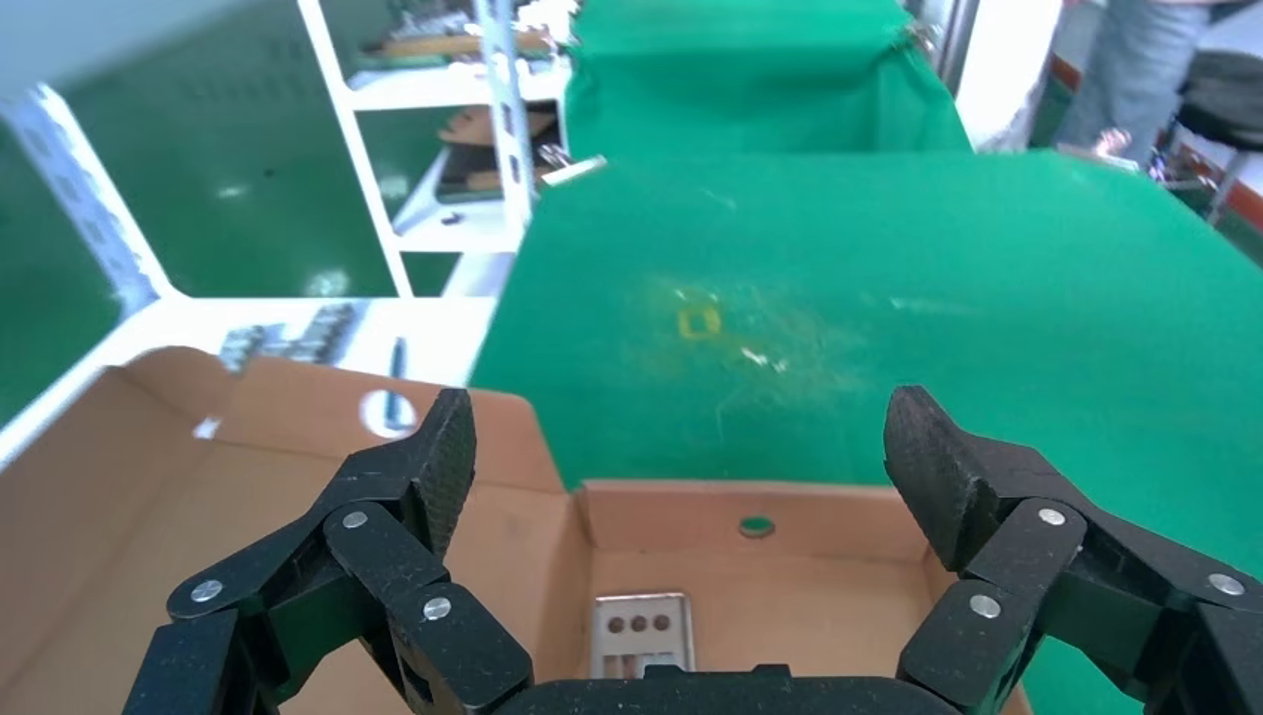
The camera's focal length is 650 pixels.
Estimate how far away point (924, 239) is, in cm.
54.9
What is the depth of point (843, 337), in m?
0.460
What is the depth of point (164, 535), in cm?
26.9
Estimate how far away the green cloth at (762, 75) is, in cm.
105.9
